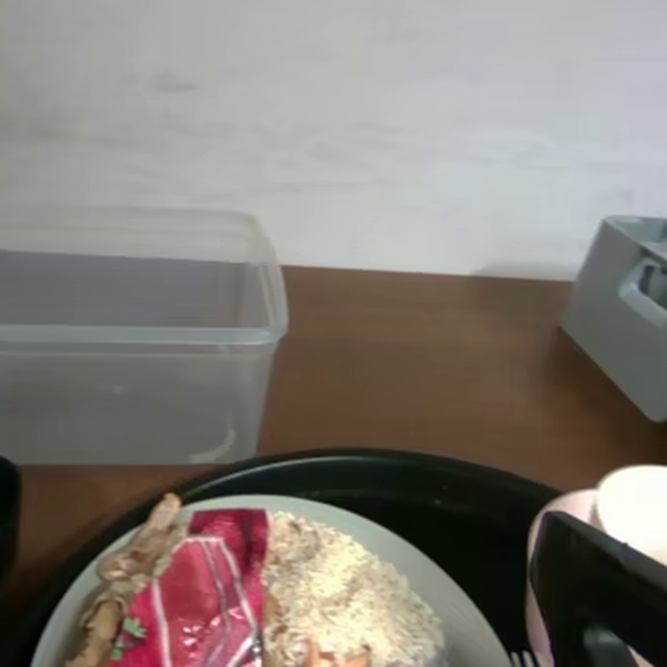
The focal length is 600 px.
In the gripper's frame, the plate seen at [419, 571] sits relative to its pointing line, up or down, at 6 in down.
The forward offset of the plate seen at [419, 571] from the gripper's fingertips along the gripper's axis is 5 in.
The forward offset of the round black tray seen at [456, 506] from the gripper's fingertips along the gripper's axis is 7 in.
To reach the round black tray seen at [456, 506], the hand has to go right.
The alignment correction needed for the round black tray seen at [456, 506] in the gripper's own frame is 5 in right and 6 in down.
